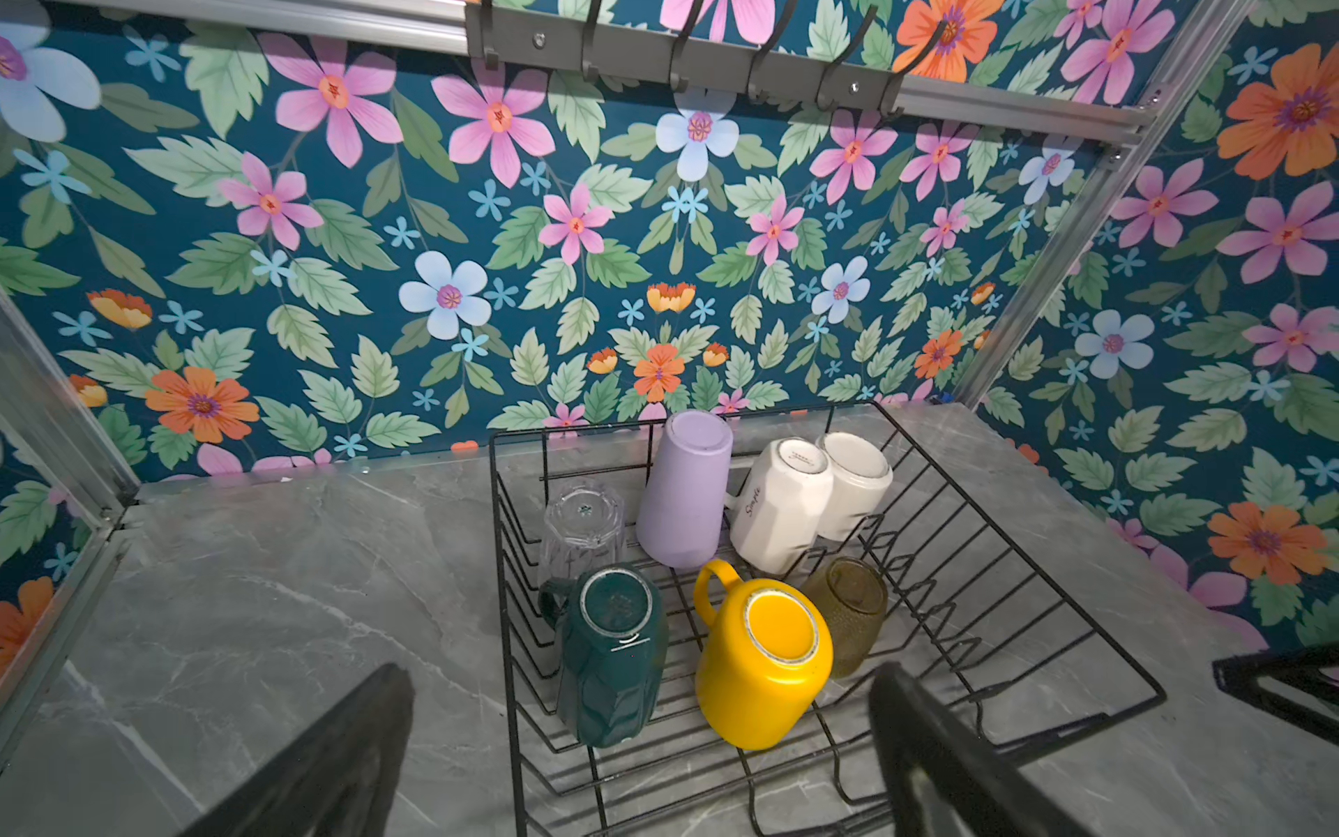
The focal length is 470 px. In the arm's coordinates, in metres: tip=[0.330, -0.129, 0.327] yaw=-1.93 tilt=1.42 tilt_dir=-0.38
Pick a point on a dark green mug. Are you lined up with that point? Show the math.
Dark green mug: at (612, 653)
Going straight down, the gripper lands: below the picture
Gap right in the picture ≈ 0.003 m
Gap up in the picture ≈ 0.104 m
Picture right, in the arm's axes = (cos(yaw), sin(yaw)) = (cos(-1.93), sin(-1.93)) = (-0.352, -0.936)
Picture up, in the arm's axes = (-sin(yaw), cos(yaw)) = (0.936, -0.352)
Move = gap right × picture right + gap up × picture up = 0.003 × (-0.352, -0.936) + 0.104 × (0.936, -0.352) = (0.096, -0.039) m
Target = tip + move = (0.330, -0.129) + (0.096, -0.039) = (0.426, -0.168) m
Length of the move = √(0.096² + (-0.039)²) = 0.104 m
Lined up (within 0.02 m)? 0.104 ≥ 0.02, so no
